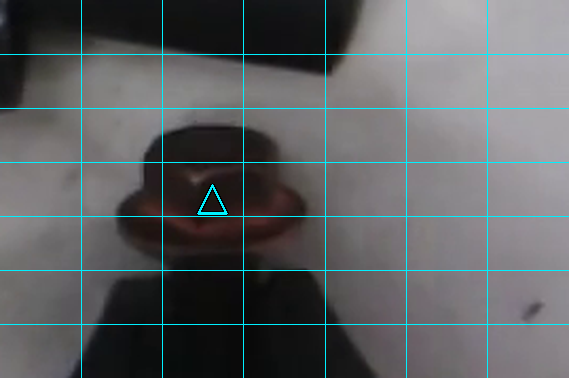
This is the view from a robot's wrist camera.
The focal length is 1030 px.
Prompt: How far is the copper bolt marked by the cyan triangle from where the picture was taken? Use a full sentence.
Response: The copper bolt marked by the cyan triangle lies at roughly 10 cm from the camera.

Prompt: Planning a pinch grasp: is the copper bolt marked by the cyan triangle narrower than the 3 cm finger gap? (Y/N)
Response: Y

